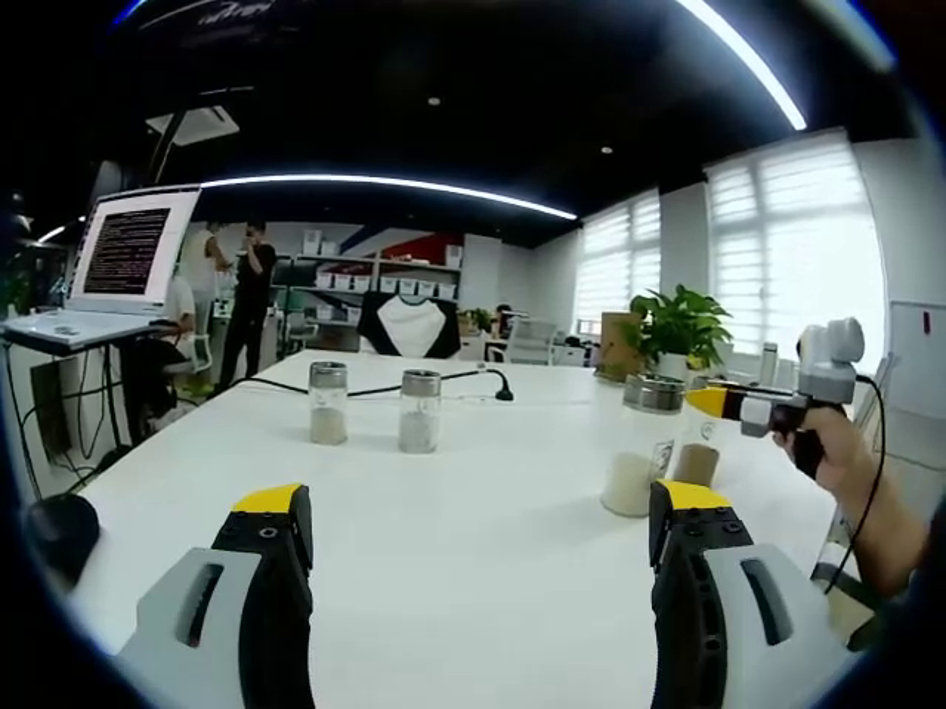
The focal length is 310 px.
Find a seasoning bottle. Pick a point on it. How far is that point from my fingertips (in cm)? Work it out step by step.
Where the fingertips would meet: at (477, 471), depth ≈ 12.4 cm
Seasoning bottle: at (419, 429), depth ≈ 32.3 cm
Forward = object depth - fingertip depth = 32.3 - 12.4 = 19.9 cm
Right of the fingertips ≈ -6.7 cm
Down from the fingertips ≈ 3.3 cm
Distance = √(forward² + right² + down²) = √(19.9² + (-6.7)² + 3.3²) = 21.3 cm
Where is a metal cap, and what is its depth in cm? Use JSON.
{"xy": [648, 392], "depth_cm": 21.4}
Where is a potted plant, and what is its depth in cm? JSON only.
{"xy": [682, 328], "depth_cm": 80.6}
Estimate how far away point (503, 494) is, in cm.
25.7
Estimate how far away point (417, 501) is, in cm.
22.9
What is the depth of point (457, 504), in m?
0.233
